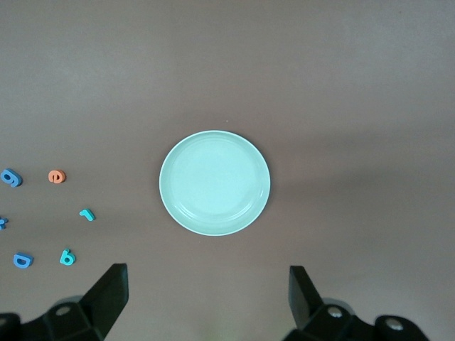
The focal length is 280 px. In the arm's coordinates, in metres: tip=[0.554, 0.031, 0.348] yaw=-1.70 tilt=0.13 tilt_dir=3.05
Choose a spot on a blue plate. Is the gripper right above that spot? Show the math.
Blue plate: pixel (214, 175)
Where the gripper would land: (220, 158)
Offset right in the image ≈ -0.012 m
Offset up in the image ≈ -0.033 m
Image right, in the arm's axes = (cos(yaw), sin(yaw)) = (cos(-1.70), sin(-1.70)) = (-0.129, -0.992)
Image up, in the arm's axes = (-sin(yaw), cos(yaw)) = (0.992, -0.129)
Move = offset right × image right + offset up × image up = -0.012 × (-0.129, -0.992) + (-0.033) × (0.992, -0.129) = (-0.031, 0.016) m
New position = tip + move = (0.554, 0.031) + (-0.031, 0.016) = (0.523, 0.047) m
Length of the move = √((-0.031)² + 0.016²) = 0.035 m
Lined up (within 0.02 m)? 0.035 ≥ 0.02, so no
